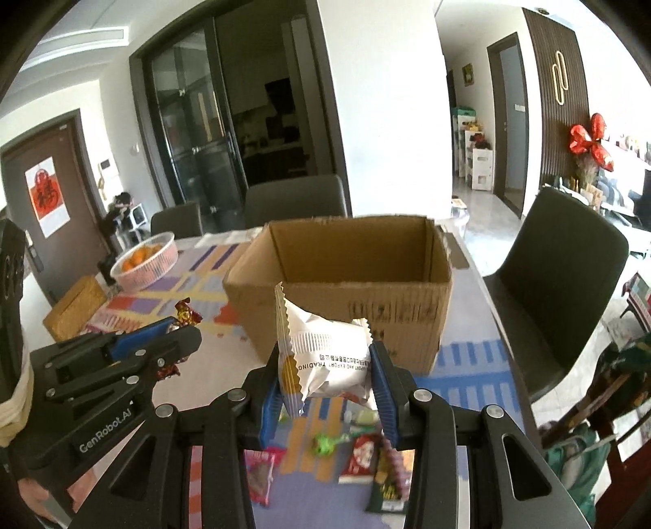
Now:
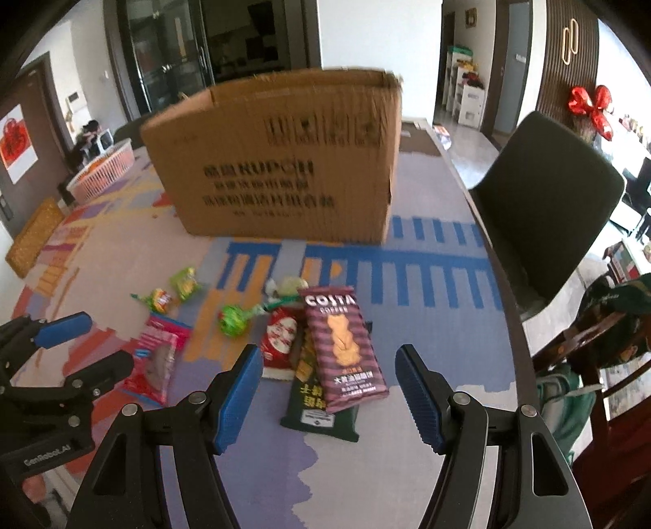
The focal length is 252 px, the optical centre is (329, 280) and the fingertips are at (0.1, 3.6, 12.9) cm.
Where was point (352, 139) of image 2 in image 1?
[416, 318]
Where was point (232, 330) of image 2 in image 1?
[324, 453]
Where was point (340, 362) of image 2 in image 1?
[408, 470]
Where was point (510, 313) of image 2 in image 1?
[525, 413]
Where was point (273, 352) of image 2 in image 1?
[359, 467]
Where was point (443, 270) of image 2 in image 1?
[475, 389]
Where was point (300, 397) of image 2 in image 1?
[380, 494]
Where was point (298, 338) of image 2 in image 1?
[375, 455]
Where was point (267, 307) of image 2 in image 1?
[351, 435]
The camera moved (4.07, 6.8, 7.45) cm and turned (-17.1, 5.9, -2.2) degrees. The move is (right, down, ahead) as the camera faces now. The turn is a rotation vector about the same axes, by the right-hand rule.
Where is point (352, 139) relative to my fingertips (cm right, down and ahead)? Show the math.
Same point in image 1: (416, 318)
Lens distortion: too large to triangulate
Depth by eye ≈ 15.4 cm
Right of the camera ≈ 1.6 cm
Down from the camera ≈ -9.7 cm
From the fingertips = (right, down, depth) − fingertips = (1.6, -9.7, 15.4) − (0.1, 3.6, 12.9) = (1.5, -13.3, 2.5) cm
Between the fingers? no
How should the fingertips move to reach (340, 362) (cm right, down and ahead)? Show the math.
Same point in image 1: (408, 470)
Lens distortion: too large to triangulate
Depth by eye ≈ 15.5 cm
Right of the camera ≈ 0.7 cm
Down from the camera ≈ 5.3 cm
From the fingertips = (right, down, depth) − fingertips = (0.7, 5.3, 15.5) − (0.1, 3.6, 12.9) = (0.6, 1.7, 2.6) cm
Between the fingers? no
